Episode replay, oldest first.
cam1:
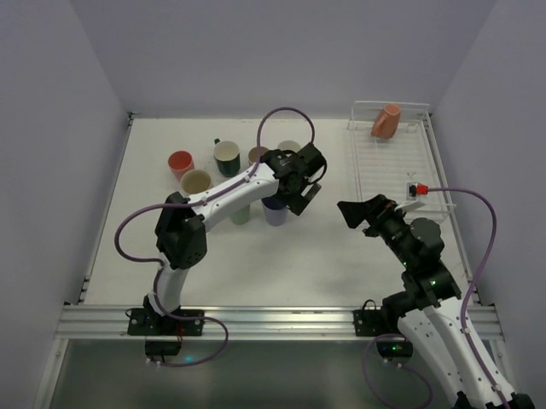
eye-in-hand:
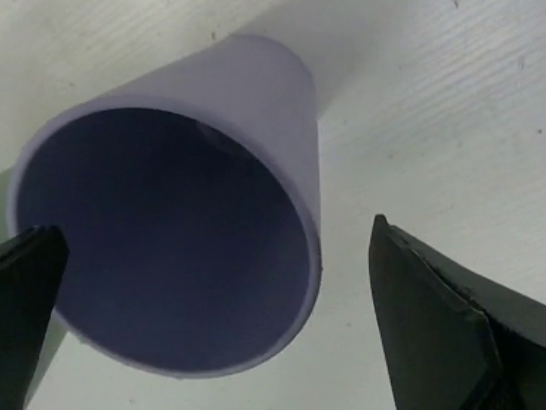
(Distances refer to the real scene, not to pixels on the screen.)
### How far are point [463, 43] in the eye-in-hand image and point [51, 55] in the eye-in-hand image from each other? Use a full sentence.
The estimated distance from point [51, 55] in the eye-in-hand image to point [463, 43] in the eye-in-hand image is 188 mm.

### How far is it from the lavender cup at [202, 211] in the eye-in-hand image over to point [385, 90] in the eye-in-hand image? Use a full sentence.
Taking depth into account, the lavender cup at [202, 211] in the eye-in-hand image and point [385, 90] in the eye-in-hand image are 95 mm apart.

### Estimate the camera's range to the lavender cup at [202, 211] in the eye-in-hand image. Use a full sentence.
The lavender cup at [202, 211] in the eye-in-hand image lies at roughly 229 mm from the camera.

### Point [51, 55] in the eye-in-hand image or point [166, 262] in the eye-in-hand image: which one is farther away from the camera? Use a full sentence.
Of point [51, 55] in the eye-in-hand image and point [166, 262] in the eye-in-hand image, the one sitting further away is point [51, 55] in the eye-in-hand image.

